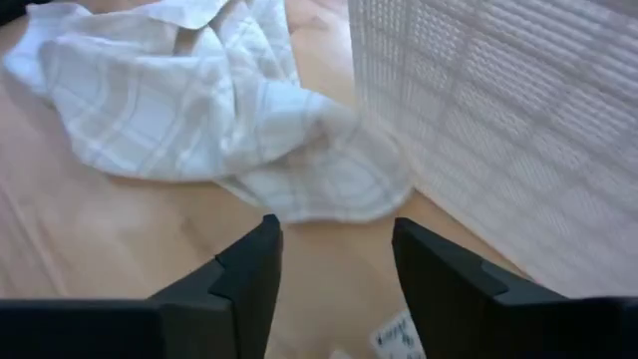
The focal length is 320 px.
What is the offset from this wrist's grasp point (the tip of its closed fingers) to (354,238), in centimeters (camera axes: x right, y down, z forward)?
(1.9, 3.1, 15.7)

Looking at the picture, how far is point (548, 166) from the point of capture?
0.490ft

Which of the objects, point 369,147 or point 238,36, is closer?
point 369,147

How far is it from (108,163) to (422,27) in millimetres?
289

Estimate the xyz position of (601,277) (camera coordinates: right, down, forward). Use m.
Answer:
(0.158, 0.055, 0.179)

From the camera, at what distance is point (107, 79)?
30.2 cm

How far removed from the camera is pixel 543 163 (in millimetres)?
151

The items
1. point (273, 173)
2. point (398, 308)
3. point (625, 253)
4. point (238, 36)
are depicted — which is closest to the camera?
point (625, 253)

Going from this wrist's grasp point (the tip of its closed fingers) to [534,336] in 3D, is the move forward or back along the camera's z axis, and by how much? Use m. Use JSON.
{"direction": "back", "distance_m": 0.060}

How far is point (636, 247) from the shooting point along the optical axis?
14.6cm

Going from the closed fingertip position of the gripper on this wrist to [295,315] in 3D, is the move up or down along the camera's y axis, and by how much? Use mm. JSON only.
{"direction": "down", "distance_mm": 83}

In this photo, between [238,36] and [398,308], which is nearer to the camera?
[398,308]

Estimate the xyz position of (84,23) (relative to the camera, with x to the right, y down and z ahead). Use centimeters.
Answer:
(-25.8, -17.1, 35.4)

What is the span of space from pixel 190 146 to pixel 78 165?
130 mm

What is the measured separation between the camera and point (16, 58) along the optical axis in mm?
389

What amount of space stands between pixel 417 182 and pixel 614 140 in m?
0.15

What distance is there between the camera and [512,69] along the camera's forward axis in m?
0.13

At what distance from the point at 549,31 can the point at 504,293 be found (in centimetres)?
9.5

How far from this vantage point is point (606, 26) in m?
0.10

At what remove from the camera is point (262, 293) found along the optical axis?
8.0cm

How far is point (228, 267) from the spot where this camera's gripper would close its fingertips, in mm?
49

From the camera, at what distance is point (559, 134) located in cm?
13.3

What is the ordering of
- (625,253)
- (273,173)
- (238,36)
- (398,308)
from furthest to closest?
(238,36)
(273,173)
(398,308)
(625,253)

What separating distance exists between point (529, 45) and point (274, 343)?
23.1 centimetres

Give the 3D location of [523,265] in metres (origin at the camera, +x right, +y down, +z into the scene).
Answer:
(0.151, 0.064, 0.235)

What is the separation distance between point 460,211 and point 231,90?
21.4cm

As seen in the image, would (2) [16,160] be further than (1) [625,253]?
Yes
